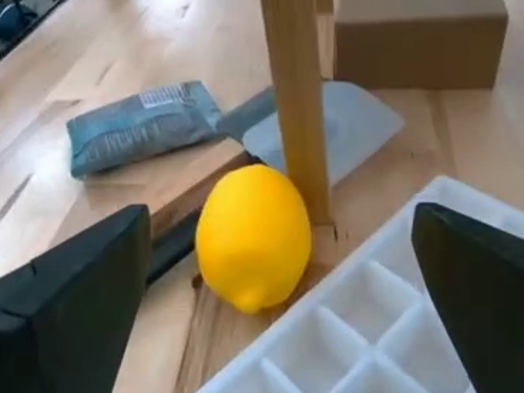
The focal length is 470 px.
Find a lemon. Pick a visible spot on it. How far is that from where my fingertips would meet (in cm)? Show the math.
Where the fingertips would meet: pixel (284, 232), depth: about 10.9 cm
Lemon: pixel (254, 237), depth: about 18.2 cm
Forward = object depth - fingertip depth = 18.2 - 10.9 = 7.3 cm
Right of the fingertips: about -0.5 cm
Down from the fingertips: about 1.4 cm
Total distance = sqrt(forward^2 + right^2 + down^2) = sqrt(7.3^2 + (-0.5)^2 + 1.4^2) = 7.4 cm
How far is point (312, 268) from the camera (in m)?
0.223
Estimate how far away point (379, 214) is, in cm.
24.1
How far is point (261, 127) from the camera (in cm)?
27.5
